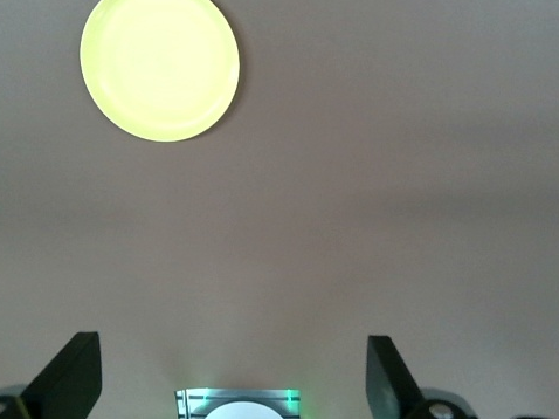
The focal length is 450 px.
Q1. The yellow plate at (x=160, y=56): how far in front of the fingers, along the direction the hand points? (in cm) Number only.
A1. 39.7

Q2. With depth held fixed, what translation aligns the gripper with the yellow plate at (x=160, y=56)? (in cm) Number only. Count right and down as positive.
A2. (-11.4, -16.4)

